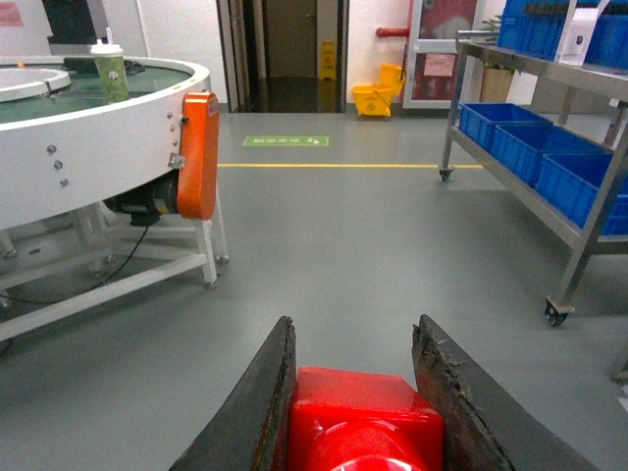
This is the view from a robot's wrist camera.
### The red block at pixel (364,426) and the spot at pixel (191,168): which is further from the camera?
The spot at pixel (191,168).

### How far does the spot at pixel (194,252) lie from the point of view of this shot (feet)?
About 5.6 feet.

### Depth of the shelf at pixel (535,205) from the viewer (feet)?
About 5.4 feet.

### Depth estimate for the spot at pixel (367,393), please. (in feet)
About 0.3 feet.

### Is the gap between the camera and the spot at pixel (603,55) smaller than 7 feet? True or false?
True.

### Looking at this photo, what's the depth of the spot at pixel (549,289) (feet)?
About 5.7 feet.

### Could you check if the spot at pixel (470,381) is closer to the camera than 0.36 feet? True or false?
True.

### I'm wondering how far the red block at pixel (364,426) is from the shelf at pixel (535,205). (in feet)
About 6.0 feet.

